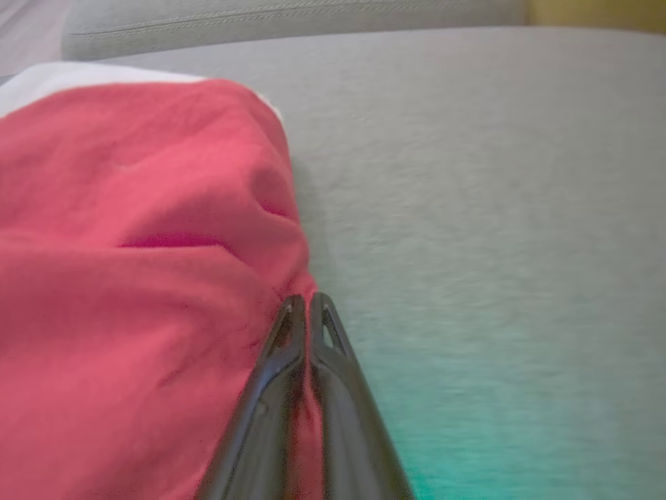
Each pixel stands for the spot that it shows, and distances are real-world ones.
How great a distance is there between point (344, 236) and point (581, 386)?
0.10 m

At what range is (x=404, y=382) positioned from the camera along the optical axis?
0.12 metres

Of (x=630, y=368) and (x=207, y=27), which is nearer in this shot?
(x=630, y=368)

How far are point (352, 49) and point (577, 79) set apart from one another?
151mm

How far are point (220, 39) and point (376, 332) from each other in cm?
38.3

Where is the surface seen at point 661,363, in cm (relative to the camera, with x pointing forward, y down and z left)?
(12.3, 4.0, -11.6)

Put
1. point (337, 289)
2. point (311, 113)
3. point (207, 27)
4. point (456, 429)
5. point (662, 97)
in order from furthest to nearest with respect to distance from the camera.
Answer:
point (207, 27) → point (662, 97) → point (311, 113) → point (337, 289) → point (456, 429)

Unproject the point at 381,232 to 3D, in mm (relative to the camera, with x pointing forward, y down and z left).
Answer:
(151, -7, -21)

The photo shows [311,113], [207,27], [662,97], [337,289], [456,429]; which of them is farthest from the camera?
[207,27]

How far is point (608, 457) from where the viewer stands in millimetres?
104

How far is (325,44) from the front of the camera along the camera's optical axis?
0.875 feet

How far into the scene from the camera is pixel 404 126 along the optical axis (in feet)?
0.65

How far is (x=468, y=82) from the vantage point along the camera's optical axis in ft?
0.76

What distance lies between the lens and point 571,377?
0.388 ft

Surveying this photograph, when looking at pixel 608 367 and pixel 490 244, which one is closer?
pixel 608 367

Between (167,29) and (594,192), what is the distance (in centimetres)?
42.7

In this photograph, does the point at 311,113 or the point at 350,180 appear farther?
the point at 311,113

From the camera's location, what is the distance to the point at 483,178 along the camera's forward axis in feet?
0.57

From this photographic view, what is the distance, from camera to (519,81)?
0.23 m

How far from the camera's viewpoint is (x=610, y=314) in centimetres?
13.3

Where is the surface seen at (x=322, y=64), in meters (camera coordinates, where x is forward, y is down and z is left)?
(0.248, -0.129, 0.008)

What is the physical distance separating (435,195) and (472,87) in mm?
106
